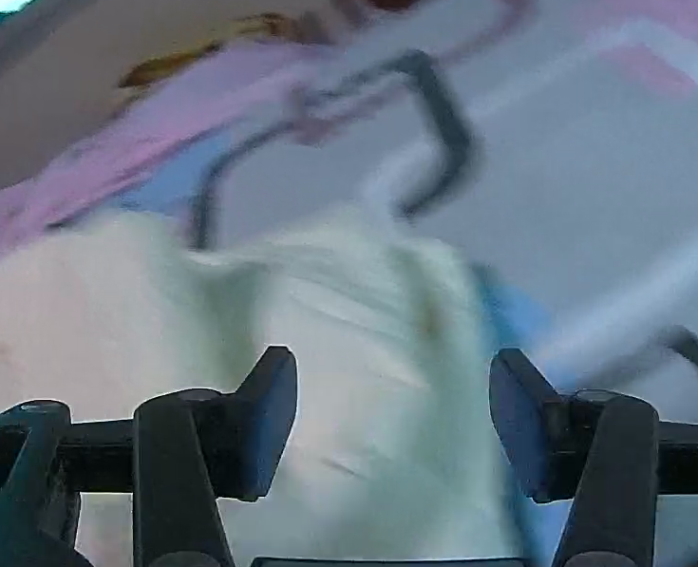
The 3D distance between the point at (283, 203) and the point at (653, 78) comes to 0.306 m.
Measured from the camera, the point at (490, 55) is 0.562 m away.
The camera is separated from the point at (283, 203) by 0.576 m.
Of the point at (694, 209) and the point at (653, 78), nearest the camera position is the point at (694, 209).
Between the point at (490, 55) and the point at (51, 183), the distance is 0.752 m.
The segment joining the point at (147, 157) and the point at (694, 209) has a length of 0.741 m.
